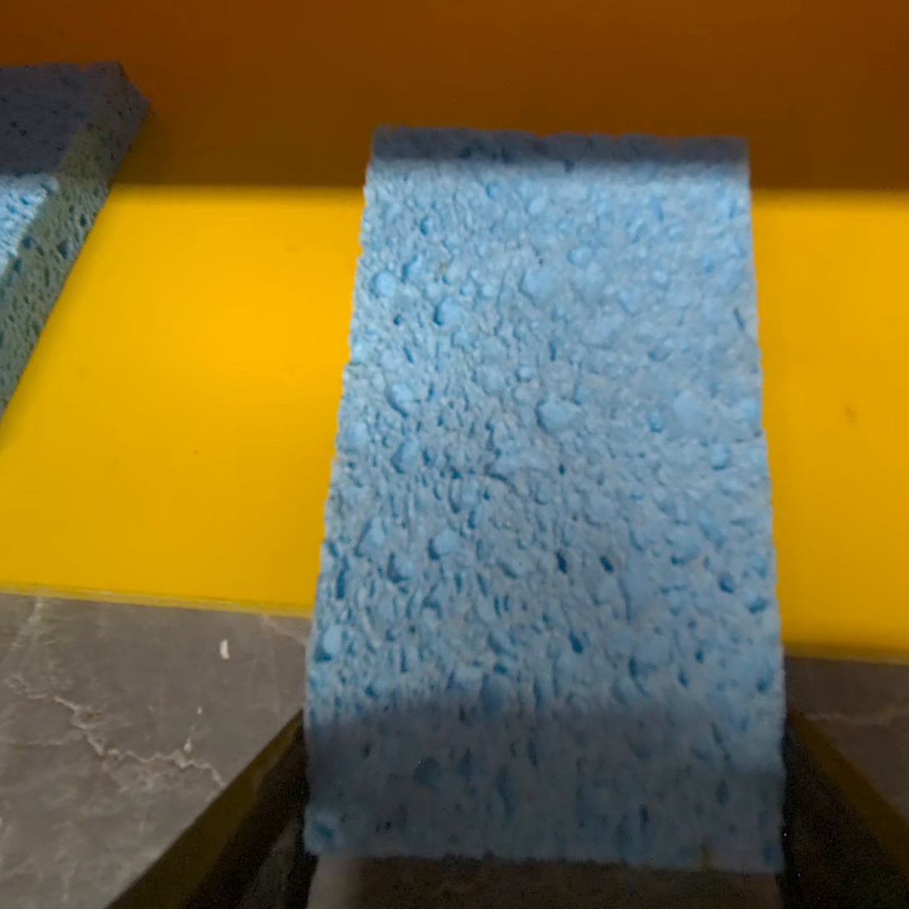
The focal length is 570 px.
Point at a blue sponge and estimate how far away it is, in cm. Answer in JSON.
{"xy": [549, 689], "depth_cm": 8.3}
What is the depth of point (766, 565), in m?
0.088
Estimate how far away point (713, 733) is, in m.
0.082
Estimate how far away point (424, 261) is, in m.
0.105
